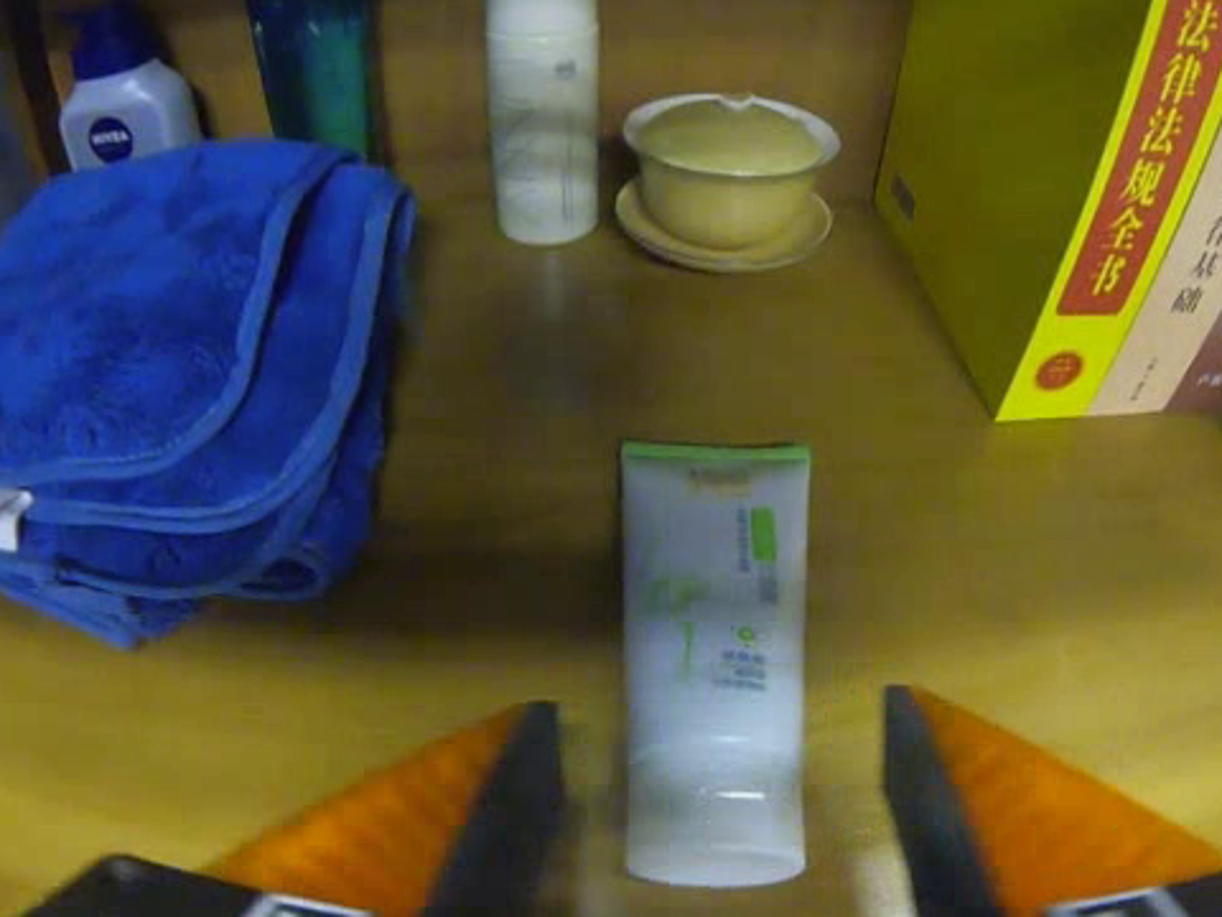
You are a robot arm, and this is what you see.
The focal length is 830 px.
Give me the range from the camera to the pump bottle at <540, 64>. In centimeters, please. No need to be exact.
About 29 centimeters
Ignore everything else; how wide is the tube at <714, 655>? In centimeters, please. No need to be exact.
About 4 centimeters
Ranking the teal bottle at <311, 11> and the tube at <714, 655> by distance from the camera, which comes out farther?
The teal bottle
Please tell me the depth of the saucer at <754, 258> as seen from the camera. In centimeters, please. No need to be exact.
About 33 centimeters
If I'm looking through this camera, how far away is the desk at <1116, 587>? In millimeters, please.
About 230 millimeters
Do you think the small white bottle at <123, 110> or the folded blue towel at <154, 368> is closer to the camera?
The folded blue towel
